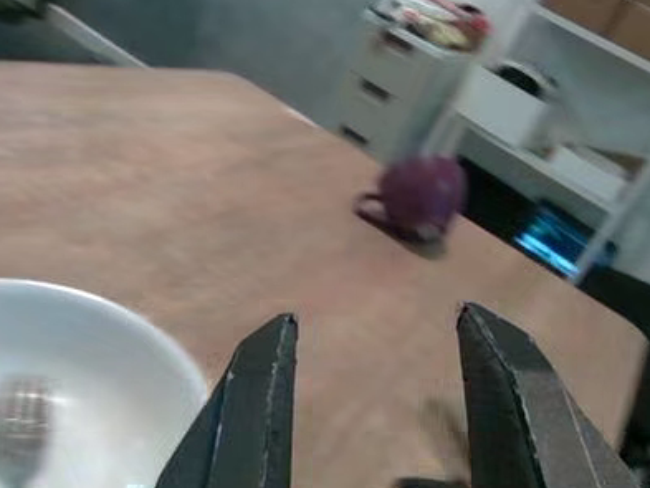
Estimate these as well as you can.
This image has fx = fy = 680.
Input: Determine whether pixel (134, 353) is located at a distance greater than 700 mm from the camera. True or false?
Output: false
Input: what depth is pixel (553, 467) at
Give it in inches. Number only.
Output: 2.8
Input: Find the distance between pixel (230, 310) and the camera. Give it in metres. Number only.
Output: 0.454
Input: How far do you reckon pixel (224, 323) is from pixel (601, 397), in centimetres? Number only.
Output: 34.1
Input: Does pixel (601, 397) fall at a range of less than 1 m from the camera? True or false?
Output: true
